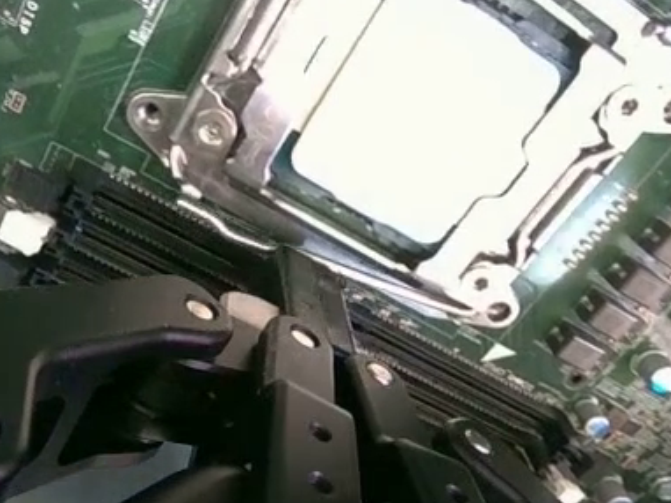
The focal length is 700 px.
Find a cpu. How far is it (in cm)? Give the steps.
Location: (431, 102)
Edge pixels: (368, 217), (494, 18)
Span in pixels = √((494 - 368)² + (217 - 18)²) = 236 px
Physical span ≈ 4.4 cm
Depth = focal length · physical span / span in pixels = 700 · 4.4 / 236 = 13.1 cm
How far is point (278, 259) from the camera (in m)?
0.154
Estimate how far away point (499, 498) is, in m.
0.111
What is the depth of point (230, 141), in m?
0.142
